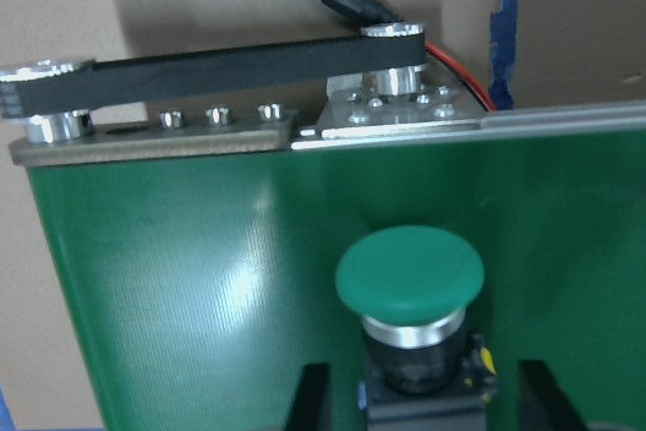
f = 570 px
Tell me how to nudge the arm so it's aiming right at the green button.
(a) left by 0.005 m / up by 0.037 m
(b) left by 0.005 m / down by 0.037 m
(a) left by 0.005 m / up by 0.037 m
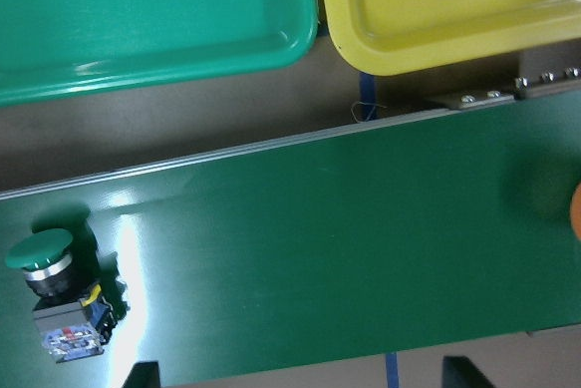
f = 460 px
Tell me how to nudge the arm so it's aiming right at the green button.
(a) right by 0.140 m / up by 0.019 m
(b) left by 0.140 m / up by 0.019 m
(b) left by 0.140 m / up by 0.019 m
